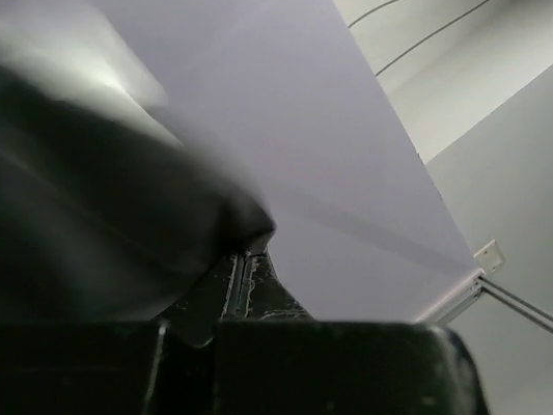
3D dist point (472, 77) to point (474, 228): 46.7 centimeters.
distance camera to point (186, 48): 71.0 centimeters.
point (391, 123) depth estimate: 84.9 centimeters.
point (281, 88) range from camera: 77.2 centimeters.
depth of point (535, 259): 114.0 centimeters.
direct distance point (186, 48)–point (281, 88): 18.8 centimeters.
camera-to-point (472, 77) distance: 120.8 centimeters.
